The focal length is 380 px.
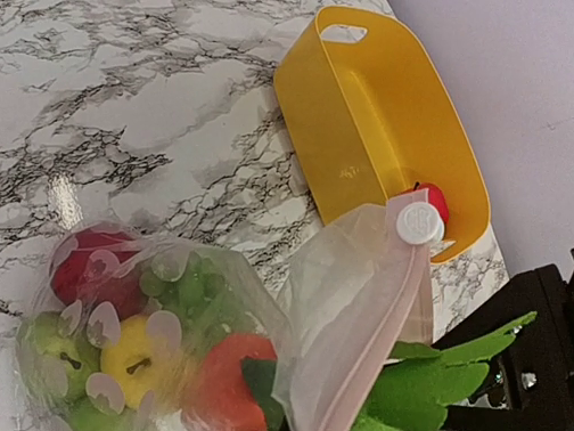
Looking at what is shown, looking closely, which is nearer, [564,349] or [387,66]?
[564,349]

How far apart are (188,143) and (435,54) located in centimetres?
58.0

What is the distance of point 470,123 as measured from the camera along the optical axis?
694mm

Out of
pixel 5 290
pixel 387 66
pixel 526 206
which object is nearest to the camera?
pixel 5 290

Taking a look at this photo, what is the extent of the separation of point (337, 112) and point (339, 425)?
1.071 feet

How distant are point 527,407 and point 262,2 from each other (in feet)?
1.826

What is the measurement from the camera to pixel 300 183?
446 mm

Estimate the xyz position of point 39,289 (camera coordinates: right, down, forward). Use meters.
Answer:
(-0.205, 0.061, 0.269)

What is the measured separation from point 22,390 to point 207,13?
0.459 meters

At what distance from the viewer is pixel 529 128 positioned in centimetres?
60.5

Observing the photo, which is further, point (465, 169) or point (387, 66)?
point (387, 66)

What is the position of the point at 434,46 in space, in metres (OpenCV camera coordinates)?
(0.302, -0.351, 0.703)

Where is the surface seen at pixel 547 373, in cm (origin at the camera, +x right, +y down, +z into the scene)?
(9.0, 5.6, 10.6)

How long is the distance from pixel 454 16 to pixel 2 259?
2.669 feet

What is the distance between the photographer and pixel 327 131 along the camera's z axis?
1.264 ft

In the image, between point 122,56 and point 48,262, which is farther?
point 122,56

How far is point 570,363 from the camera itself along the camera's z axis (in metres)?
0.103

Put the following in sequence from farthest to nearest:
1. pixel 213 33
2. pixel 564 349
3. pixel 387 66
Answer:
pixel 387 66 → pixel 213 33 → pixel 564 349

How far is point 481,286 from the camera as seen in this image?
0.605m

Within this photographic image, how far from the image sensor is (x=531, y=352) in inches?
4.51

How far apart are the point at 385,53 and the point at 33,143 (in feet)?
1.496

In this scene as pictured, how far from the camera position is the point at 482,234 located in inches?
16.92

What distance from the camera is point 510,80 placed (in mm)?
605
